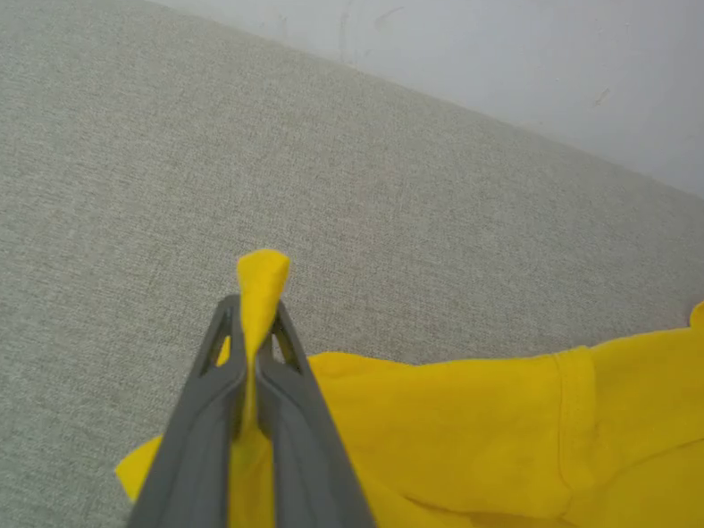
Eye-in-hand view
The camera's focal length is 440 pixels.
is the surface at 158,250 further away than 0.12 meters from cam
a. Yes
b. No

a

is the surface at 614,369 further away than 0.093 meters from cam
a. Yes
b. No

a

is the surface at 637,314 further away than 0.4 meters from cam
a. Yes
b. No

b

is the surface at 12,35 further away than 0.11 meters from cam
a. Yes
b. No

a

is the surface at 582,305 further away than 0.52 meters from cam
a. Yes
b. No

b

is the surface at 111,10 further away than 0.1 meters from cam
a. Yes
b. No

a

